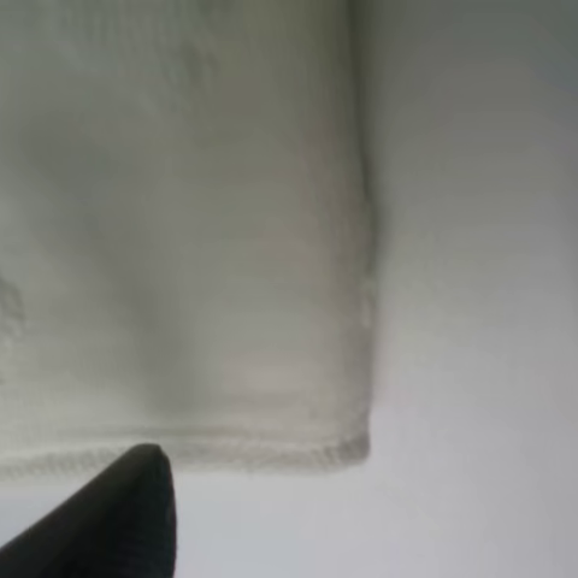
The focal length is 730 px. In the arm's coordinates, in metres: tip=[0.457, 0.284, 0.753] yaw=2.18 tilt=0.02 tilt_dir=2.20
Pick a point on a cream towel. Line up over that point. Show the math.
Cream towel: at (181, 231)
Spot straight below the gripper: (395, 385)
Error right in the picture: about -0.041 m
Error up in the picture: about 0.034 m
Picture right, in the arm's axes = (cos(yaw), sin(yaw)) = (cos(2.18), sin(2.18)) = (-0.572, 0.820)
Picture up, in the arm's axes = (-sin(yaw), cos(yaw)) = (-0.820, -0.572)
Move = error right * picture right + error up * picture up = -0.041 * (-0.572, 0.820) + 0.034 * (-0.820, -0.572) = (-0.004, -0.053) m
New position = tip + move = (0.457, 0.284) + (-0.004, -0.053) = (0.453, 0.231) m
Length of the move = sqrt((-0.004)^2 + (-0.053)^2) = 0.053 m
Lined up before moving (within 0.02 m)? 0.053 >= 0.02, so no
